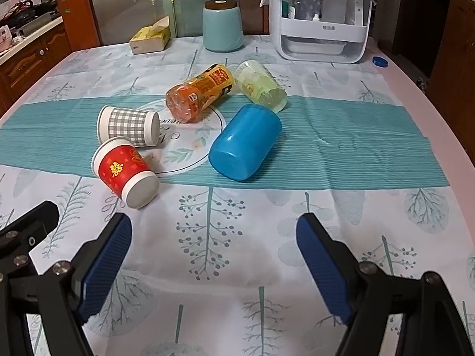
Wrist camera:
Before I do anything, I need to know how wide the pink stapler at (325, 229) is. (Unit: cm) Not in frame.
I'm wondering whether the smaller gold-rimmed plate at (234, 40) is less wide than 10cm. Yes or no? No smaller gold-rimmed plate visible.
How wide is the pale green cup at (261, 85), so I know how far to open the claw? (Unit: cm) 5.9cm.
Point to the red paper cup. (125, 172)
